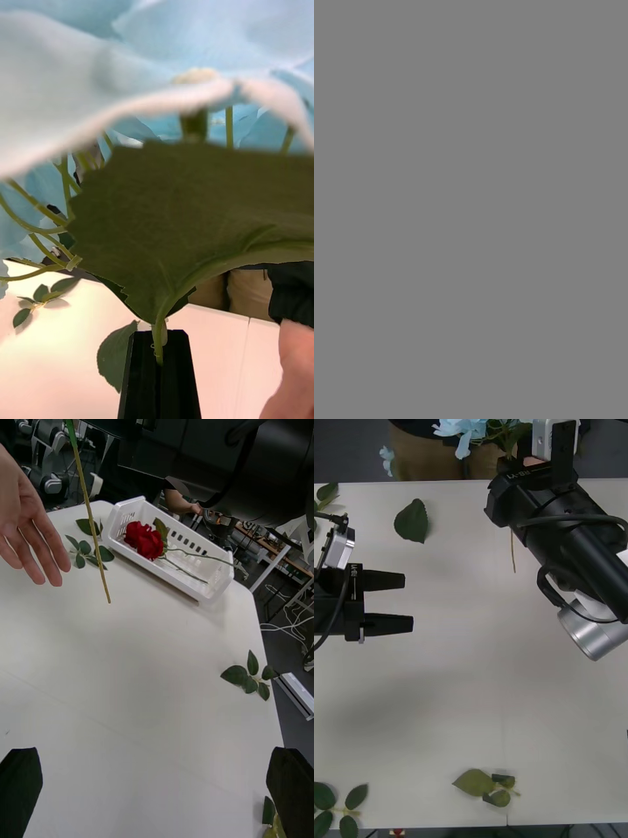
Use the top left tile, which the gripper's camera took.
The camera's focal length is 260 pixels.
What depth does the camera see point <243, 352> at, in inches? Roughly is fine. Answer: About 15 in
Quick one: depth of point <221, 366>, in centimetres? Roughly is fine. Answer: About 37 cm
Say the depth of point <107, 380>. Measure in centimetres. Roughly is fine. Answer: About 38 cm
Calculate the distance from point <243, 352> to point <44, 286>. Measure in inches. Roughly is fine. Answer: About 17 in
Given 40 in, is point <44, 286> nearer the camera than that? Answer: Yes
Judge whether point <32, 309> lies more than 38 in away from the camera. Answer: No
